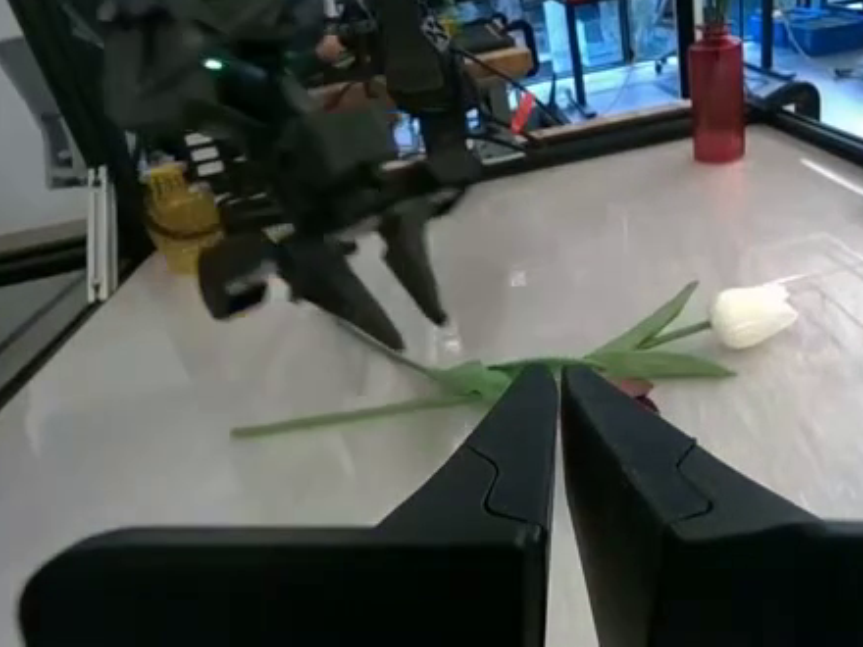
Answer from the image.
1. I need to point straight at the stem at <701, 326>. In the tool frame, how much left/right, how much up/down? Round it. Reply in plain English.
In the tool frame, pointing the fingers straight at the stem at <701, 326> calls for a shift of 0.10 metres to the right and 0.10 metres down.
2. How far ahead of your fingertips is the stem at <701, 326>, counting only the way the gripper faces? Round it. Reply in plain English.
The forward offset of the stem at <701, 326> from the gripper's fingertips along the gripper's pointing direction is 0.26 metres.
